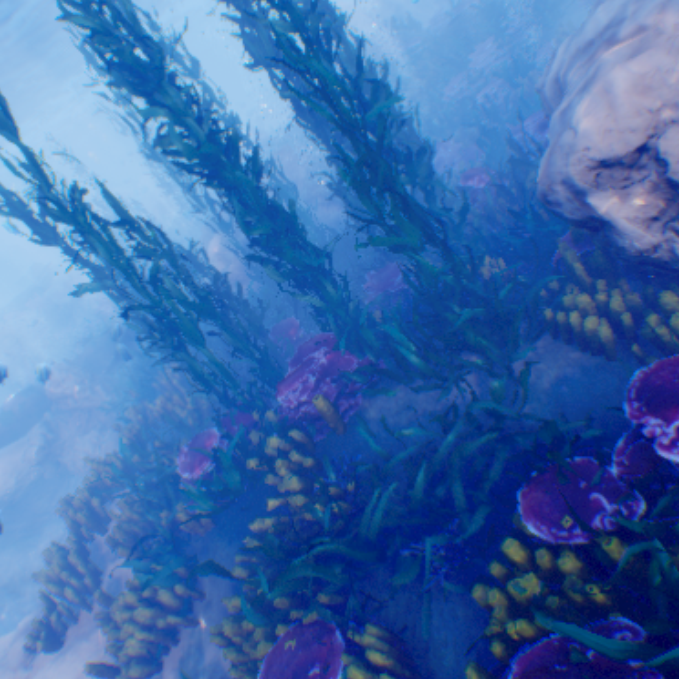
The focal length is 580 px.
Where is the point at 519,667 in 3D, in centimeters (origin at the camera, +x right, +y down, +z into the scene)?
(122, 224, 444)

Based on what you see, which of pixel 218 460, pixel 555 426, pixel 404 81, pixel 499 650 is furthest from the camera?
pixel 404 81

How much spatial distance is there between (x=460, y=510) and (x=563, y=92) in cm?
503

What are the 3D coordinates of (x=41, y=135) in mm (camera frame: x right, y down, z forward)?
(-30011, -20504, 54472)

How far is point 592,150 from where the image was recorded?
6030mm

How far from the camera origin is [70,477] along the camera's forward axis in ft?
65.6

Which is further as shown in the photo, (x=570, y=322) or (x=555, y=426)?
(x=570, y=322)

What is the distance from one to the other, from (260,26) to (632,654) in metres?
9.27

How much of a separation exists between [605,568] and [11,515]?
2006cm

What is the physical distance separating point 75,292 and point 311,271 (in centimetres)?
467

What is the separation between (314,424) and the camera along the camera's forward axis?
27.2 ft

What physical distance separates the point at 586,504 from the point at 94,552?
9.19 meters

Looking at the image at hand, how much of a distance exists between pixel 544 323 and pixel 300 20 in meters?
4.99

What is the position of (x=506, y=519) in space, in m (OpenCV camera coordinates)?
(1.60, 1.72, 6.11)

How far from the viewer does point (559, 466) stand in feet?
16.7

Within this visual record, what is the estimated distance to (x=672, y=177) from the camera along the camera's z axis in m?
5.79

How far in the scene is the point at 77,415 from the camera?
18.4 meters

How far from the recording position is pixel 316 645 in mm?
6084

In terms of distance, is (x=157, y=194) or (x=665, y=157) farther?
(x=157, y=194)

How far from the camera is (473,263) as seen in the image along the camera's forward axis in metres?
7.92

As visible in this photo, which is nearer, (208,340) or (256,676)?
(256,676)

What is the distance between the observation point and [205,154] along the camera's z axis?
290 inches

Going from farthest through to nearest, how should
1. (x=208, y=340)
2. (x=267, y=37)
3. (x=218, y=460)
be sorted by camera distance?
1. (x=208, y=340)
2. (x=267, y=37)
3. (x=218, y=460)
